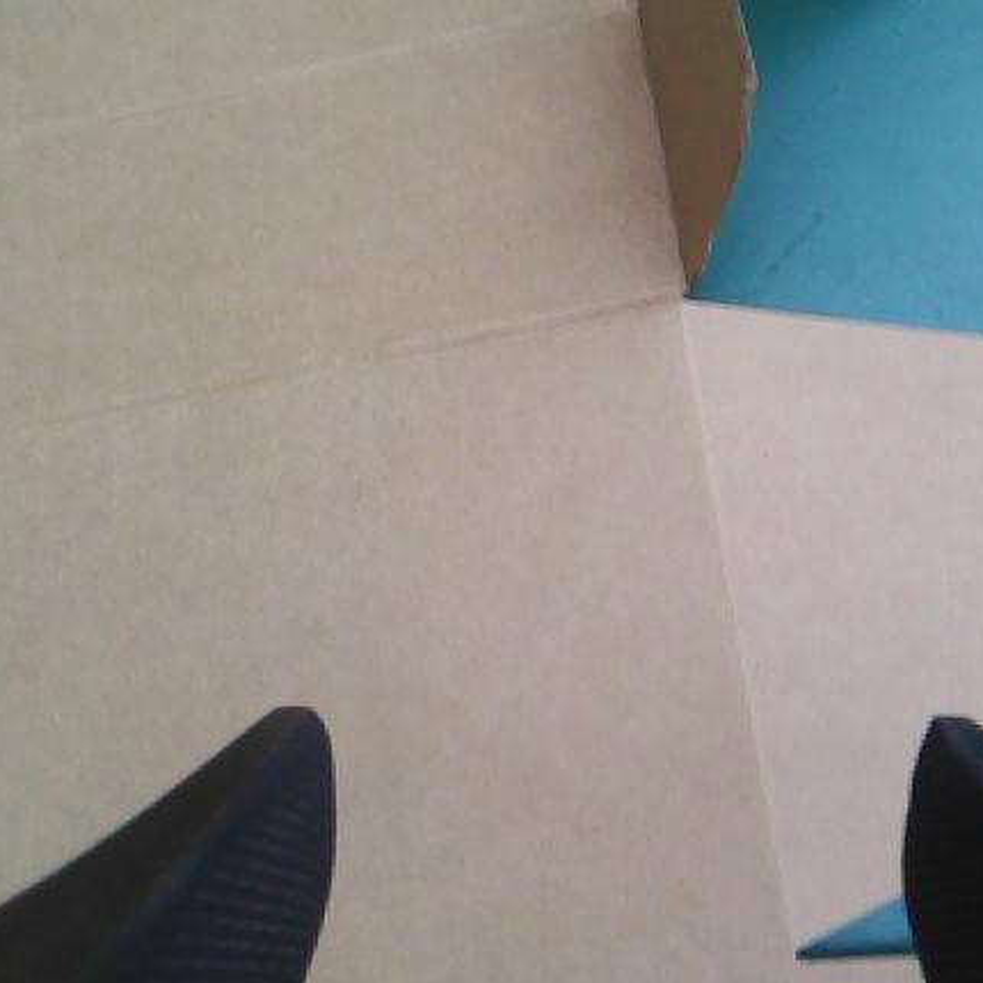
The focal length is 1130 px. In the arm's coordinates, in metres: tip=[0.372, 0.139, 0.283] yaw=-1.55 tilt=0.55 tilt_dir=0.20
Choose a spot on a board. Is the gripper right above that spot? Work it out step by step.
Board: pixel (339, 506)
Where the gripper would land: (682, 736)
Error right in the image ~ -0.104 m
Error up in the image ~ 0.066 m
Image right, in the arm's axes = (cos(yaw), sin(yaw)) = (cos(-1.55), sin(-1.55)) = (0.021, -1.000)
Image up, in the arm's axes = (-sin(yaw), cos(yaw)) = (1.000, 0.021)
Move = error right * image right + error up * image up = -0.104 * (0.021, -1.000) + 0.066 * (1.000, 0.021) = (0.064, 0.105) m
Goal = tip + move = (0.372, 0.139) + (0.064, 0.105) = (0.436, 0.244) m
Length of the move = sqrt(0.064**2 + 0.105**2) = 0.123 m
Lined up (within 0.02 m)? 0.123 >= 0.02, so no
